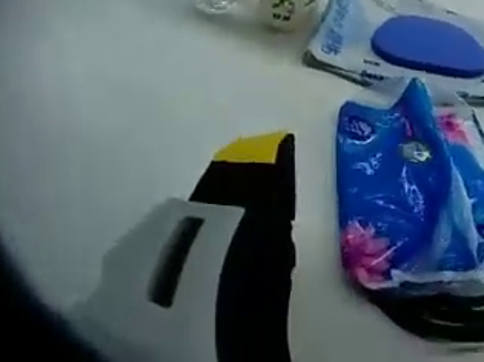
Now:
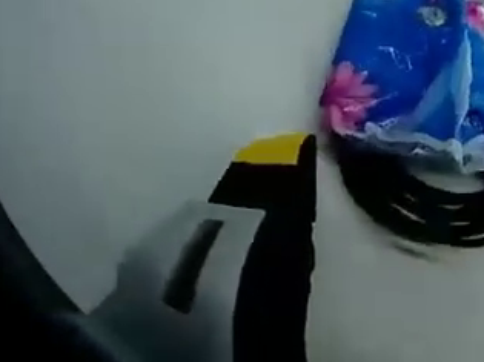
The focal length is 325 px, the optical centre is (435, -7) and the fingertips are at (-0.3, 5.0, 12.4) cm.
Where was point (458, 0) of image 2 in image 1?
[435, 132]
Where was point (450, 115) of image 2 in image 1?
[463, 248]
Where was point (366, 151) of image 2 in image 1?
[402, 296]
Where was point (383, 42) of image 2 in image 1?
[378, 192]
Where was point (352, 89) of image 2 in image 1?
[367, 246]
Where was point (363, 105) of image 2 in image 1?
[382, 257]
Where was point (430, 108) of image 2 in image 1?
[444, 244]
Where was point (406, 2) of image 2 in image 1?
[385, 141]
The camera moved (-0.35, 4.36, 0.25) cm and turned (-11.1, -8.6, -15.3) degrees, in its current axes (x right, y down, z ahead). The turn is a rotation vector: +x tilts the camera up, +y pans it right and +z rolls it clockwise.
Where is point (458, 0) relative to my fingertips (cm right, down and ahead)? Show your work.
In image 1: (435, 132)
Lens distortion: too large to triangulate
Depth ≈ 19.3 cm
Right of the camera = (x - centre x) * depth / focal length = (458 - 435) * 19.3 / 325 = 1.4 cm
Down from the camera = (y - centre y) * depth / focal length = (0 - (-7)) * 19.3 / 325 = 0.4 cm
From the fingertips = (right, down, depth) - fingertips = (1.4, 0.4, 19.3) - (-0.3, 5.0, 12.4) = (1.7, -4.6, 6.9) cm
Is that point where the fingertips would close? no
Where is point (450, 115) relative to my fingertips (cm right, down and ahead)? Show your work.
In image 1: (463, 248)
Lens distortion: too large to triangulate
Depth ≈ 13.5 cm
Right of the camera ≈ 0.7 cm
Down from the camera ≈ 5.4 cm
From the fingertips = (right, down, depth) - fingertips = (0.7, 5.4, 13.5) - (-0.3, 5.0, 12.4) = (1.0, 0.4, 1.1) cm
Is that point where the fingertips would close? maybe
